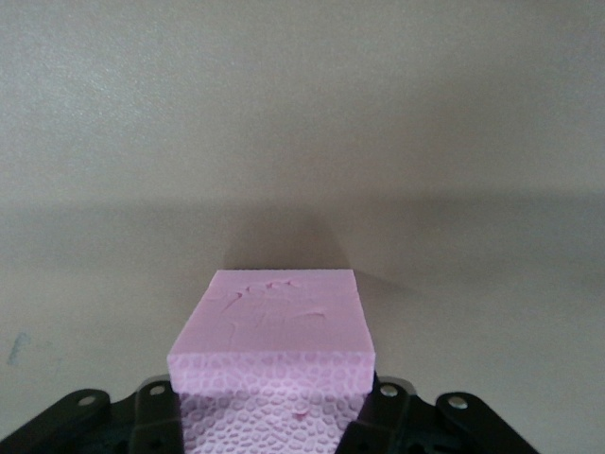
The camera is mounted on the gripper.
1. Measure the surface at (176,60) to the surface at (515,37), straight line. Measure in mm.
132 mm
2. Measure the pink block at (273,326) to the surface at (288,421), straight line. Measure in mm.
28 mm
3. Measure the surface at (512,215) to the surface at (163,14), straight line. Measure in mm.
163 mm
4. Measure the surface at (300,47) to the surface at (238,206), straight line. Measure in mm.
68 mm
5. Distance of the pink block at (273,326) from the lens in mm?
118 mm
